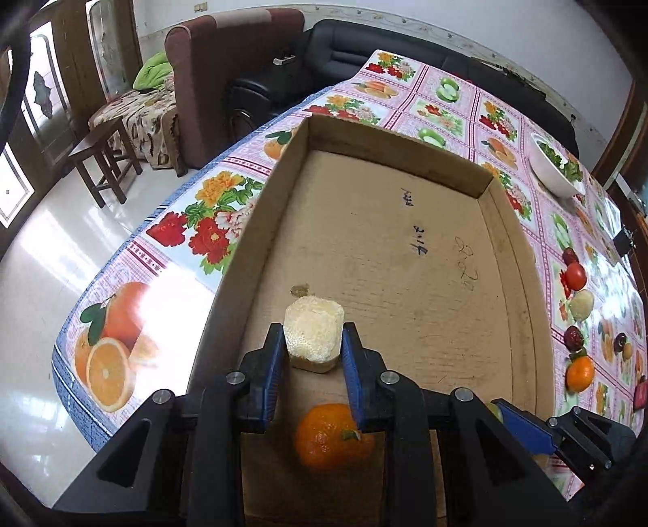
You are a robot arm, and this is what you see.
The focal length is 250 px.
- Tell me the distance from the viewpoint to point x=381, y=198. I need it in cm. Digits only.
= 19.8
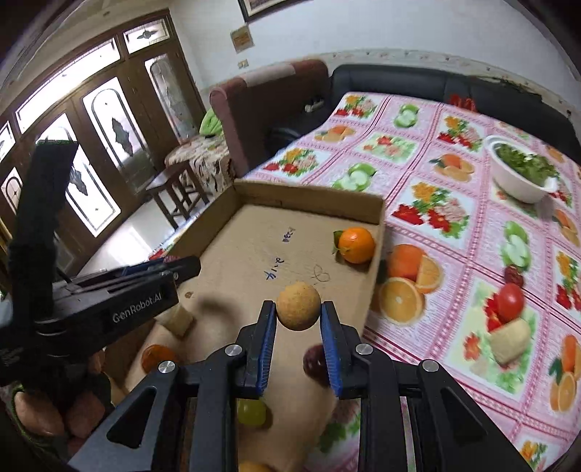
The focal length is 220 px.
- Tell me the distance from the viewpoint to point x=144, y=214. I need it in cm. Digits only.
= 225.1
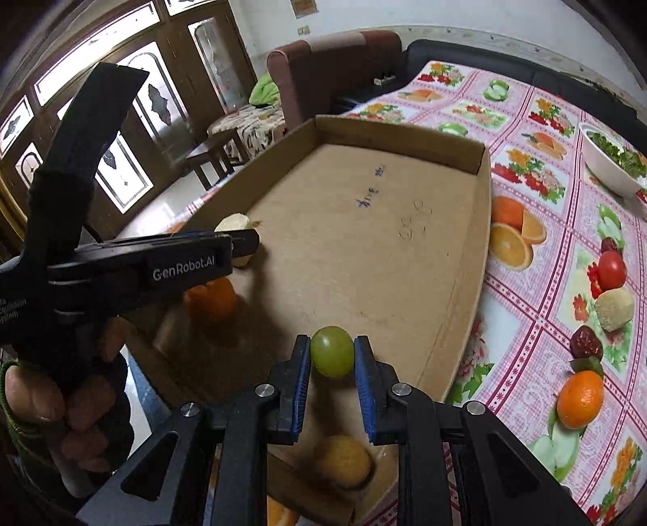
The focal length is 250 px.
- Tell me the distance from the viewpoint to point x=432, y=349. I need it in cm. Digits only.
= 12.7
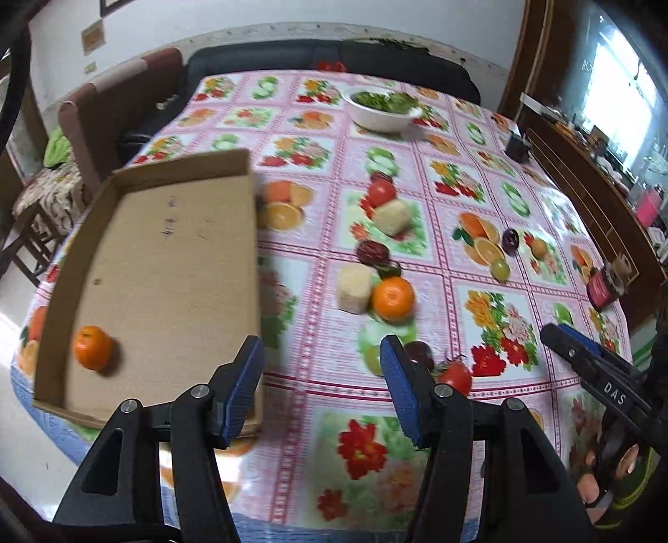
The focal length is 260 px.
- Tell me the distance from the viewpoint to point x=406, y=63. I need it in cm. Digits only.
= 105.8
